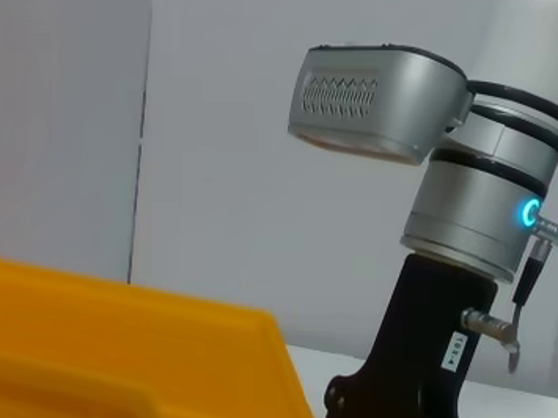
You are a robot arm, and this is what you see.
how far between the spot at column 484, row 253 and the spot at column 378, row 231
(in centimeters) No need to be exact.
about 42 cm

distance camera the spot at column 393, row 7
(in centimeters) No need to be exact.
about 83 cm

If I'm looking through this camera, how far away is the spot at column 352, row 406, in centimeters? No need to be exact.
about 47 cm

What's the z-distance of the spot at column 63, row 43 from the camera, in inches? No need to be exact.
about 29 in

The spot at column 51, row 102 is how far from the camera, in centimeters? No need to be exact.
about 74 cm

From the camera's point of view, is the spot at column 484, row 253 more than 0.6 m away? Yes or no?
no

